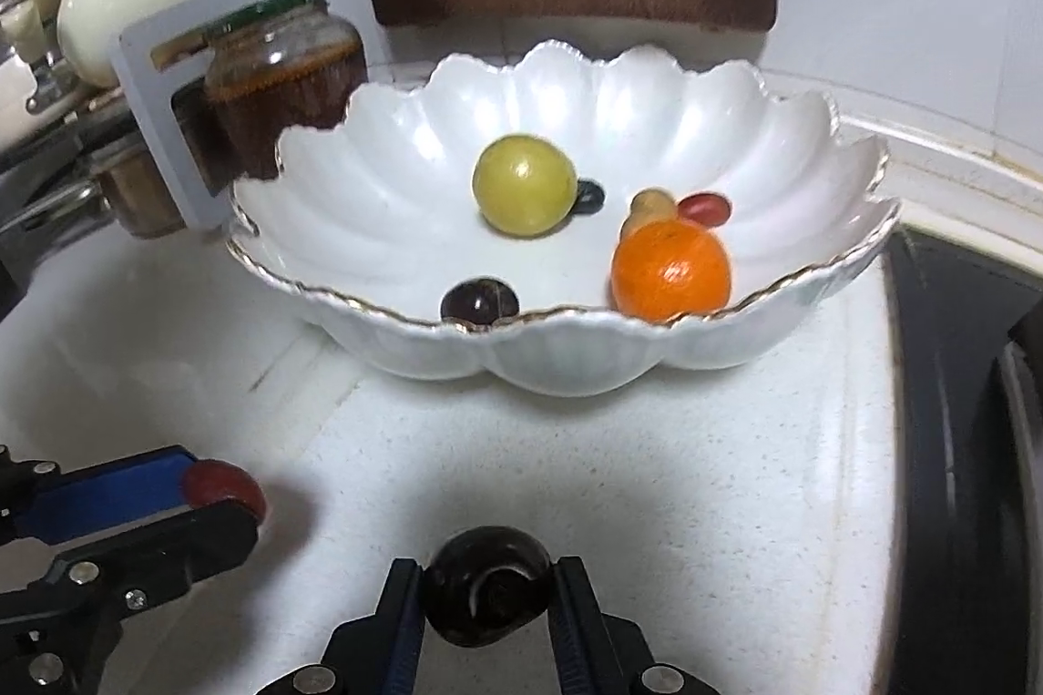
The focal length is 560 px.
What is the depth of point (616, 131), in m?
0.303
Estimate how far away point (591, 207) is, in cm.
26.2
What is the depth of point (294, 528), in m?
0.185
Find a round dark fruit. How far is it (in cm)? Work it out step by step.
Position in the image: (487, 596)
Opposite edges: (457, 534), (514, 631)
Span in pixels = √((514 - 457)² + (631 - 534)²) = 113 px
Physical span ≈ 2.4 cm
Distance from the camera = focal length × physical span / span in pixels = 560 × 2.4 / 113 = 11.9 cm
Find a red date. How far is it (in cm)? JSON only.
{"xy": [223, 491], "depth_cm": 13.8}
